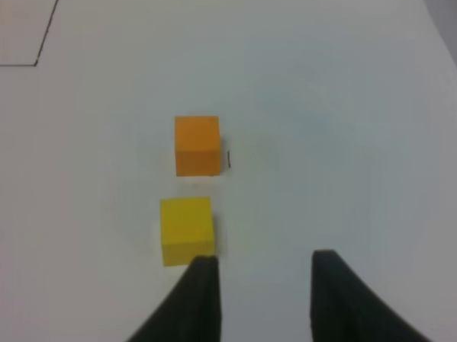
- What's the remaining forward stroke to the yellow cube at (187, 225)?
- ~205 millimetres
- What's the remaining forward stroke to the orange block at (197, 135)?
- ~279 millimetres
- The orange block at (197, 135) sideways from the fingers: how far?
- 43 millimetres left
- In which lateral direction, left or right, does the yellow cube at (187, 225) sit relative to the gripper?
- left
